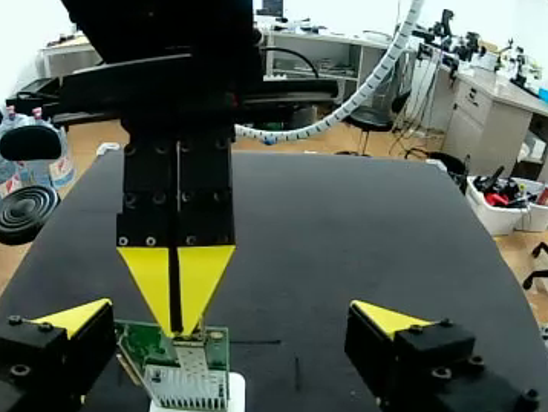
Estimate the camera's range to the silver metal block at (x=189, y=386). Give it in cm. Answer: It's roughly 18 cm from the lens.
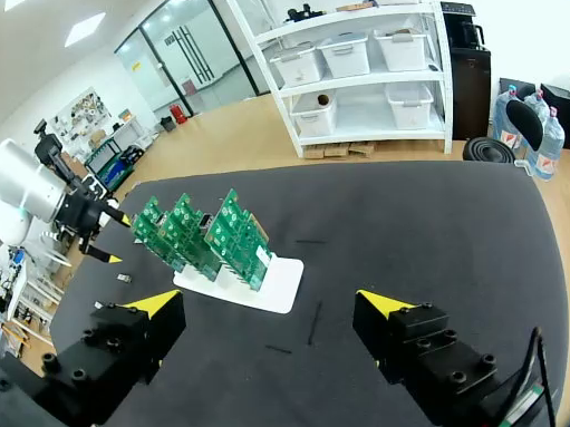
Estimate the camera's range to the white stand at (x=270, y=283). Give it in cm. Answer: It's roughly 31 cm from the lens.
